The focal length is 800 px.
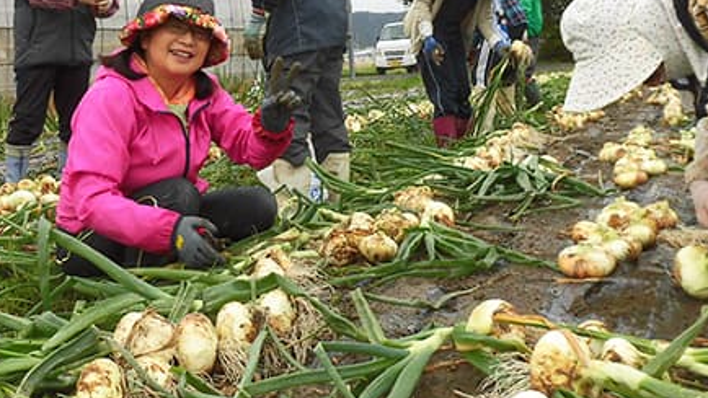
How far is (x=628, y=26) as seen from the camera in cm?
182

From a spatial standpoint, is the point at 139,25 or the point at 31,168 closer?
the point at 139,25

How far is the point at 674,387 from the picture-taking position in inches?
45.9

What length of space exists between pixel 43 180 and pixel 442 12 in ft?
8.22

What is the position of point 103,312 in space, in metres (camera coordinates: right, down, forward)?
(-0.49, 0.22, 1.55)

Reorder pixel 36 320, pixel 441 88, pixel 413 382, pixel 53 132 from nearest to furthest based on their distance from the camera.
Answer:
1. pixel 413 382
2. pixel 36 320
3. pixel 441 88
4. pixel 53 132

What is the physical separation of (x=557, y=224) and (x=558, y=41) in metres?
15.2

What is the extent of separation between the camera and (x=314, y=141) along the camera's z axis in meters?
3.60

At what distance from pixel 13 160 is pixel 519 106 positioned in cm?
313

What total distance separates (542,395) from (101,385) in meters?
0.73

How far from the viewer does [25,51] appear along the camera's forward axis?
3.70m

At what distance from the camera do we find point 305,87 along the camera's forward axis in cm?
330

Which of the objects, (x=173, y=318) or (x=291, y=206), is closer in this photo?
(x=173, y=318)

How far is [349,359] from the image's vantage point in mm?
1640

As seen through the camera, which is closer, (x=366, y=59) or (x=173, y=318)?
(x=173, y=318)

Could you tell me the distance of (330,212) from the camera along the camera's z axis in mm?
2439

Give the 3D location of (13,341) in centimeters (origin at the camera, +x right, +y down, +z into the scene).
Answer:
(-64, 27, 148)

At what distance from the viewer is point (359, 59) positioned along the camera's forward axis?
3416 centimetres

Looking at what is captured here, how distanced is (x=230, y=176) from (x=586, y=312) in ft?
7.37

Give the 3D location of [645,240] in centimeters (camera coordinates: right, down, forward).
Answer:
(78, 11, 215)

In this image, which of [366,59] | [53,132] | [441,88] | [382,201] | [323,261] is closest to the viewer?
[323,261]

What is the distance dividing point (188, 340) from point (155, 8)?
110 cm

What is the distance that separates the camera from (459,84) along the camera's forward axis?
15.5 feet
